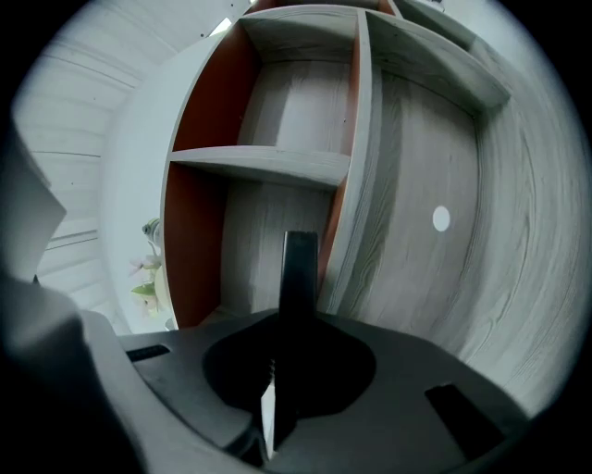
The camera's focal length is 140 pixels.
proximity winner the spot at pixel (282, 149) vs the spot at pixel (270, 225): spot at pixel (282, 149)
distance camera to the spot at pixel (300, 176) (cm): 14.6
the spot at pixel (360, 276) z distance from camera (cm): 24.4
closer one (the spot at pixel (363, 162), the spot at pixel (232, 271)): spot at pixel (363, 162)
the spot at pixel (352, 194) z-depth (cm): 10.4
